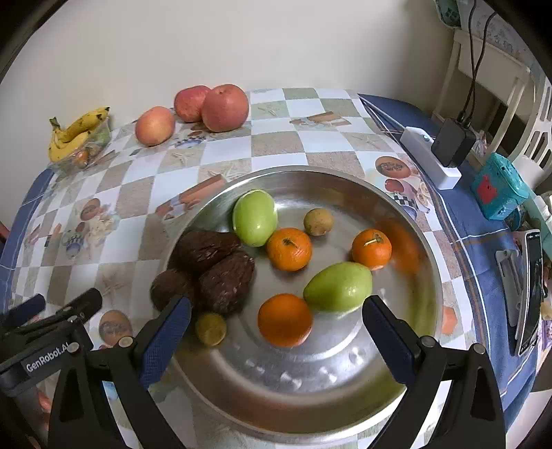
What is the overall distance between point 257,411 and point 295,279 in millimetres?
116

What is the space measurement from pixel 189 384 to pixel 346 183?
219mm

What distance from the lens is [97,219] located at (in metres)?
0.23

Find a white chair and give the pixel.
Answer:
(490, 69)

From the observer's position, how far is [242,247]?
19.7 cm

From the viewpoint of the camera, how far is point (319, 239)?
0.20m

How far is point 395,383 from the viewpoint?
11.2 cm

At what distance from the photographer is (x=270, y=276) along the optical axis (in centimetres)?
18.4

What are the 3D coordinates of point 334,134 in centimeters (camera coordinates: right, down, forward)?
(8.7, -15.0, 27.6)

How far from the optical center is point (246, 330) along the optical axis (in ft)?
0.53

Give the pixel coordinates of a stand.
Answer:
(509,288)

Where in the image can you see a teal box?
[500,186]

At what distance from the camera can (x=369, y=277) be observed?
0.14 m

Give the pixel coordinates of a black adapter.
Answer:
[447, 145]

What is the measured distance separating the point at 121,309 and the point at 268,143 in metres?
0.27

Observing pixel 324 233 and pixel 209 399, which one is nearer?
pixel 209 399

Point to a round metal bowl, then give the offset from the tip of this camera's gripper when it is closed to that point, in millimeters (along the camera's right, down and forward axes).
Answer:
[296,170], offset (20, -103, 73)

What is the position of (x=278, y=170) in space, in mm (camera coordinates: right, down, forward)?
(4, -66, 202)

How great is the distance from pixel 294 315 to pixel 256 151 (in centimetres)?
20.6

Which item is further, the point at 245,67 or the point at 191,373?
the point at 245,67

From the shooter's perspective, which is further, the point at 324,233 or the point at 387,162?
the point at 387,162

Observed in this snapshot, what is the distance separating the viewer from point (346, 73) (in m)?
0.35
